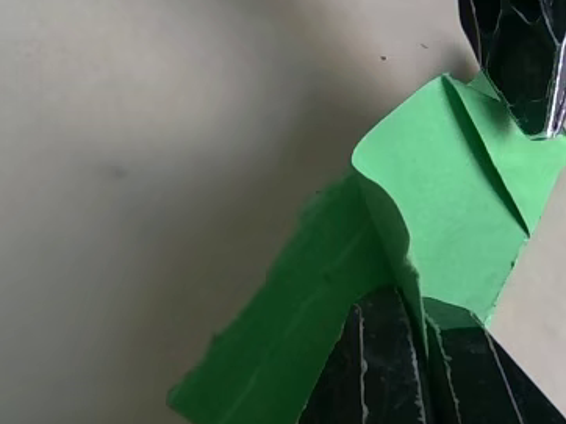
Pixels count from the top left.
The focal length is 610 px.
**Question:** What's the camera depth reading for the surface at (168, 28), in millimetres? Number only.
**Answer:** 135

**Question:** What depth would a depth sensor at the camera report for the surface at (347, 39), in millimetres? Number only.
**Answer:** 163

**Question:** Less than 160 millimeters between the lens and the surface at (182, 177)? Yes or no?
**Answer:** yes

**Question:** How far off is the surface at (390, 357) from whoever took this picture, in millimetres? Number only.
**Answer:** 74

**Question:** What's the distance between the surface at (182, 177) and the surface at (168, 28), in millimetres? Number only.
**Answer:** 40

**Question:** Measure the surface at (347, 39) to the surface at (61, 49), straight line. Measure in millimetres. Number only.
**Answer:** 74

